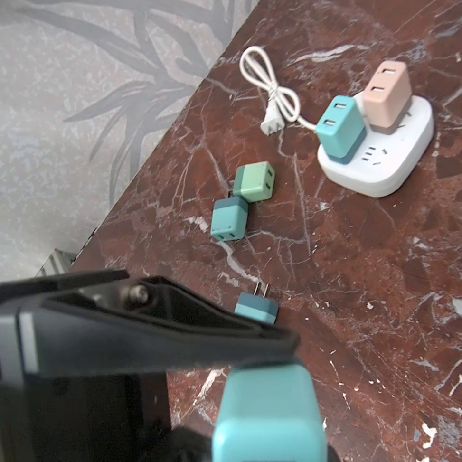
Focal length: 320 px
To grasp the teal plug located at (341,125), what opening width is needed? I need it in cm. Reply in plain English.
Just about 4.8 cm.
